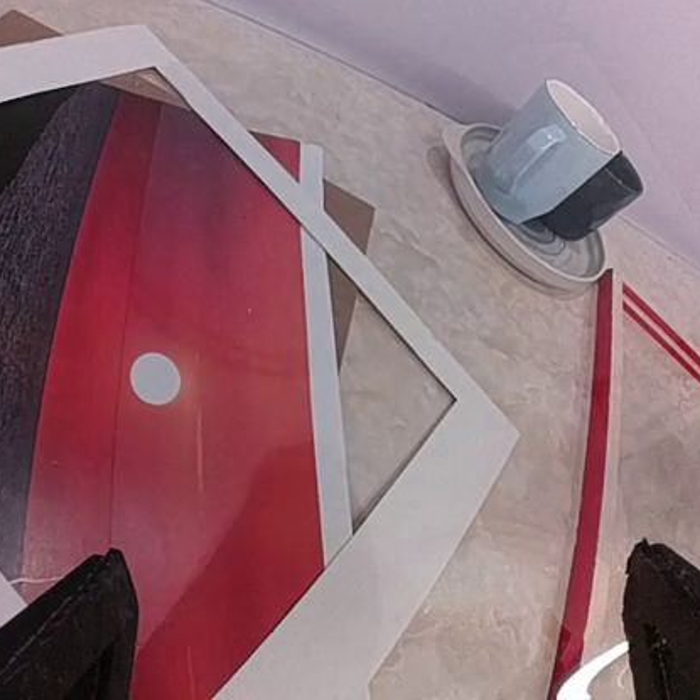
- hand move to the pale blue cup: right 14 centimetres, up 0 centimetres, forward 37 centimetres
